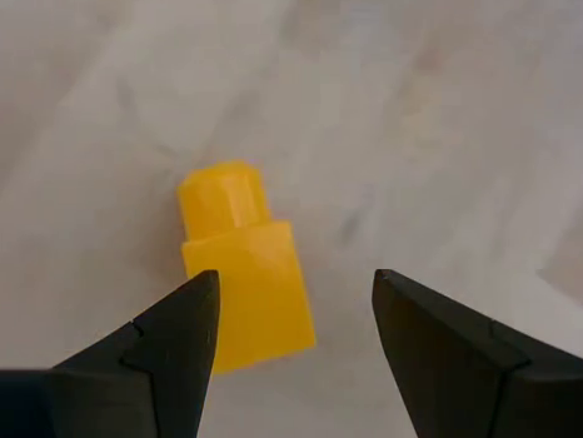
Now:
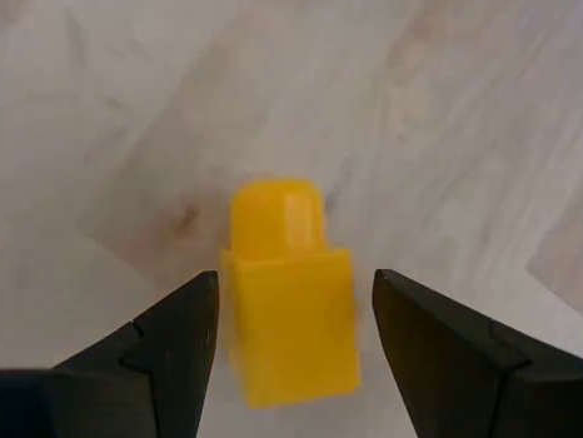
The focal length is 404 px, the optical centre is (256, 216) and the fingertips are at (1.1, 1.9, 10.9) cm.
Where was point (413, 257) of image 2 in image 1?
[430, 268]
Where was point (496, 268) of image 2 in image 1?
[508, 274]
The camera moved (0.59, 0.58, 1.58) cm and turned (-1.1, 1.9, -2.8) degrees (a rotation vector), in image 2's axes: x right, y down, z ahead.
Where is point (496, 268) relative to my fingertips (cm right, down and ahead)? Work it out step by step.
In image 1: (508, 274)
Lens distortion: small, but there's too little parallax to triangulate reliably
Depth ≈ 14.9 cm
Right of the camera = (x - centre x) · depth / focal length = (496 - 256) · 14.9 / 404 = 8.9 cm
Down from the camera = (y - centre y) · depth / focal length = (268 - 216) · 14.9 / 404 = 1.9 cm
Offset = (right, down, depth) - fingertips = (8.9, 1.9, 14.9) - (1.1, 1.9, 10.9) = (7.8, 0.0, 4.0) cm
Would closing now pinch that exact spot? no
